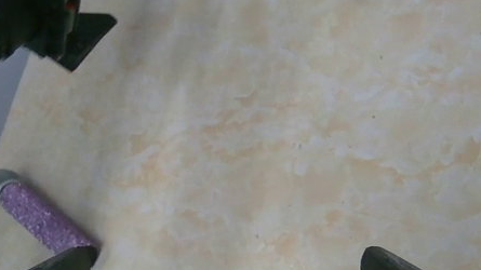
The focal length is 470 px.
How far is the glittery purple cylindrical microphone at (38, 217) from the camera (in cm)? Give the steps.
Actual size ~ 4.2 cm
Edge pixels: (28, 230), (51, 203)
Apparent size = sqrt((51 - 28)**2 + (230 - 203)**2) = 35 px
Distance = focal length * actual size / apparent size = 470 * 4.2 / 35 = 56.4 cm
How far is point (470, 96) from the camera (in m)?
0.345
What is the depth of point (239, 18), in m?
0.501
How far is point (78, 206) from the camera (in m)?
0.577
